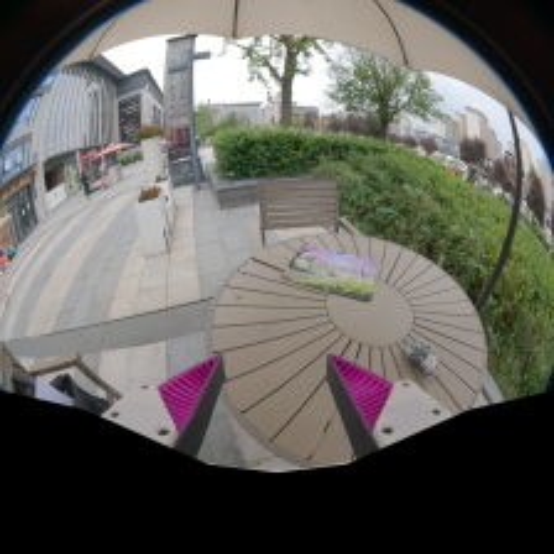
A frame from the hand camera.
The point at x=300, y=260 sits 72cm from the camera.
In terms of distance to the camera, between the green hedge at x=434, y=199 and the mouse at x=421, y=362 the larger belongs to the green hedge.
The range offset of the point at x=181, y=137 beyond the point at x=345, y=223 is 248cm.
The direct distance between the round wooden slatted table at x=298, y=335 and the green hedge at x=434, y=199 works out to 247cm.
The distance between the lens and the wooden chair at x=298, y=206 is 127cm.
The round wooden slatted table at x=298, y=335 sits 49cm from the camera.
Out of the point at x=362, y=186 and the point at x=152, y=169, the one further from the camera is the point at x=152, y=169.
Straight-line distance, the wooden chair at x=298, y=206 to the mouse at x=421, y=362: 111cm.
